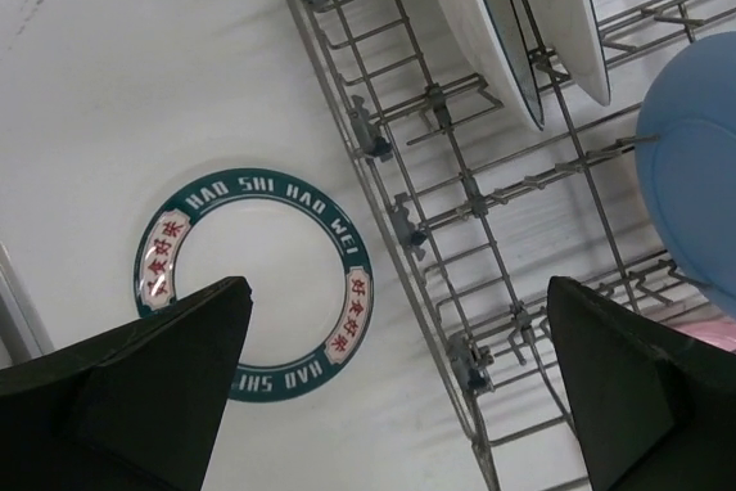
Q: If the blue plate near column 732, row 170 were pushed sideways toward the image's nearest edge, would it go left or right?
A: Right
Q: Panning which way, right or left, would be sensible if you want the pink plate near column 726, row 334 centred in the shot?
A: Right
